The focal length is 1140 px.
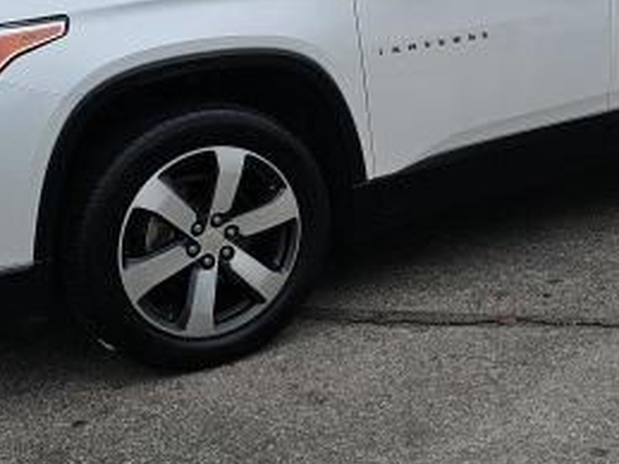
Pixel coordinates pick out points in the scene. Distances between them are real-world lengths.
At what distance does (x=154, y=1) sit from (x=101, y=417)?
1.21 m

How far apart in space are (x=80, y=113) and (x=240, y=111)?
0.51 meters

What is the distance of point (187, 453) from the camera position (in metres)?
3.23

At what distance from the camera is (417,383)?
354cm

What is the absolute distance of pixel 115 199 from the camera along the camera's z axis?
11.1ft

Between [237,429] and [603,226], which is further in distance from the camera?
[603,226]

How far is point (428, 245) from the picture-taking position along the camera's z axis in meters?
4.78

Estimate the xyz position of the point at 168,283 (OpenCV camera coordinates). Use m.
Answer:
(-0.43, 0.15, 3.62)

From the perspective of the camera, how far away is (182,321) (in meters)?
3.64

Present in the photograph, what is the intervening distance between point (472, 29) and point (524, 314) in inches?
40.0

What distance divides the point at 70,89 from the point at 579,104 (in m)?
2.03

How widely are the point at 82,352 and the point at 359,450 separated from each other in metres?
1.16

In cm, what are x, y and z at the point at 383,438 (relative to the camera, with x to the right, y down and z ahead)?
(21, 57, 323)

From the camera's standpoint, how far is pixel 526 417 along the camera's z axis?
3.28 metres

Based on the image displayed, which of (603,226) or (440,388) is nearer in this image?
(440,388)

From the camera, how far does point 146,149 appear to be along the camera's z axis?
340 centimetres

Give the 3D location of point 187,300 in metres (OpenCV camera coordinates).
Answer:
(-0.37, 0.20, 3.63)

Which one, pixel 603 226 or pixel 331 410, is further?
pixel 603 226

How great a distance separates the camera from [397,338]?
153 inches

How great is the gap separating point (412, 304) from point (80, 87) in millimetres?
1513

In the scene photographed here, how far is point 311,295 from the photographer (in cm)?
426
